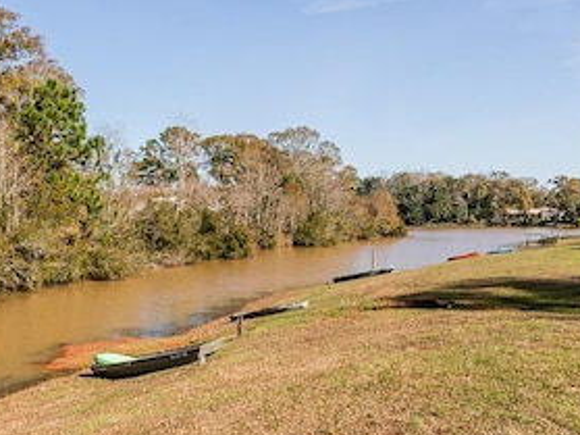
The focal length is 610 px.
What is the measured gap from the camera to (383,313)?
545 inches

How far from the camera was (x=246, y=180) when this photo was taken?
217 ft

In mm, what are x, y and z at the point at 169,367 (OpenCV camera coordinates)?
(-2357, 2915, 11381)

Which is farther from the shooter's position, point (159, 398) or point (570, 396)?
point (159, 398)

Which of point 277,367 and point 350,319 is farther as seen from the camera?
point 350,319

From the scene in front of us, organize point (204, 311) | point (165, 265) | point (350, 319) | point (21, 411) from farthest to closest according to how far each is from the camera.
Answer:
point (165, 265)
point (204, 311)
point (350, 319)
point (21, 411)

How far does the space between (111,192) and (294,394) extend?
39.3 meters

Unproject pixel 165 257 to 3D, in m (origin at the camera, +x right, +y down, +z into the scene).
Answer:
(-9.85, 3.11, 46.27)

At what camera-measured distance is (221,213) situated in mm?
58470

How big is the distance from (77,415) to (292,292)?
20.7m

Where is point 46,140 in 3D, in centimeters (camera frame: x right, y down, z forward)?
(-1512, -481, 3581)

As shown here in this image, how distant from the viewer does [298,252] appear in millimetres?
61748

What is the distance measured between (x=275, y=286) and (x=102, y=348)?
57.2ft

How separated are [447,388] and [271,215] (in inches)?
2298

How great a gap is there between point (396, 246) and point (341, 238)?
23.2 feet

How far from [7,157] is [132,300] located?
1195 cm

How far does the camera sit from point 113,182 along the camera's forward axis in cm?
4432

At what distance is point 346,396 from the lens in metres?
6.98

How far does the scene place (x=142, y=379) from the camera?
10994 millimetres

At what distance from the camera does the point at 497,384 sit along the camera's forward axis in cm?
685

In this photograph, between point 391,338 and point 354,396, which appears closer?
point 354,396

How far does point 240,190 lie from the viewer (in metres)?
64.1

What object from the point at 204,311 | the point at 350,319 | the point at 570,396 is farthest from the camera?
the point at 204,311
